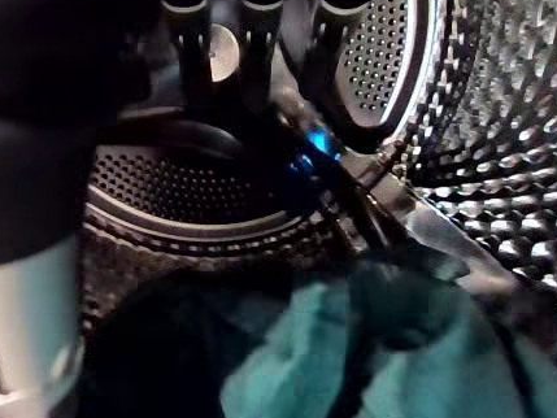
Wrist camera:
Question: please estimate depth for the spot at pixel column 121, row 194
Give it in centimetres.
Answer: 53 cm

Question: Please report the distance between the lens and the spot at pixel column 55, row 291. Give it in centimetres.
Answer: 8 cm

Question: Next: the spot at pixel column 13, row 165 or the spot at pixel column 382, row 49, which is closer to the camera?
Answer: The spot at pixel column 13, row 165

